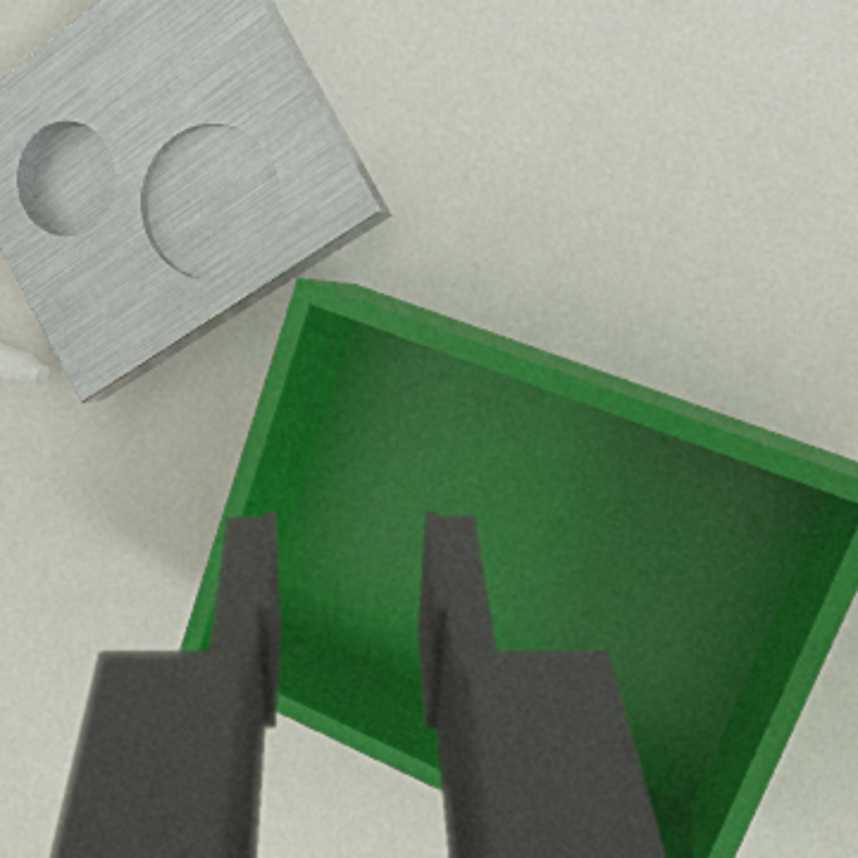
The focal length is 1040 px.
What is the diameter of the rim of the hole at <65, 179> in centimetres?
3.4 centimetres

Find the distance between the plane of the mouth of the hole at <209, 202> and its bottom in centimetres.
0.4 centimetres

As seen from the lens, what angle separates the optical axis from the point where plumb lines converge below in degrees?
14 deg

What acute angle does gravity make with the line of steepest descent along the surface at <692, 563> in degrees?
90 deg

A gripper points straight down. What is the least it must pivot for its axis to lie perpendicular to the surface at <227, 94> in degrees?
0 deg

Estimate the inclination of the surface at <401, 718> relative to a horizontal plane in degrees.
90 deg

